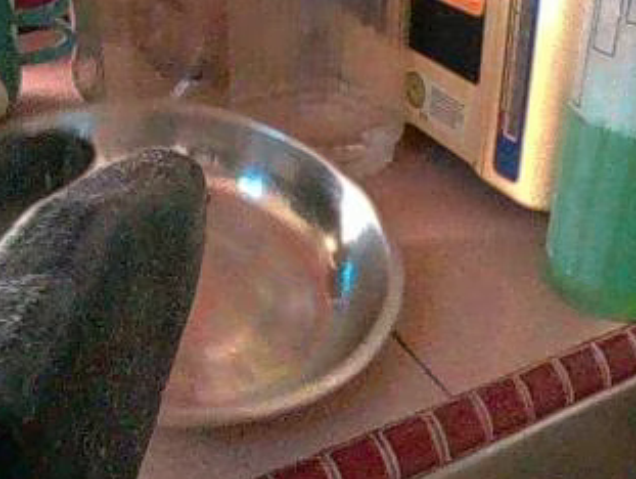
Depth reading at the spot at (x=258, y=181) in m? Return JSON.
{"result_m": 0.380}
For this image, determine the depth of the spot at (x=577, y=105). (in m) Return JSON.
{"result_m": 0.307}
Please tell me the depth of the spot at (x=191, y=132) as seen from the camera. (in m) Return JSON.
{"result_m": 0.386}
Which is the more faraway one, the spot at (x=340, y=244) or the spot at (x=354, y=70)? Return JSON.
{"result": "spot at (x=354, y=70)"}
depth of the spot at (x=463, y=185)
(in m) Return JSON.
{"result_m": 0.417}
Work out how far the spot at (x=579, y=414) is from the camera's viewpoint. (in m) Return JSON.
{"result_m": 0.311}
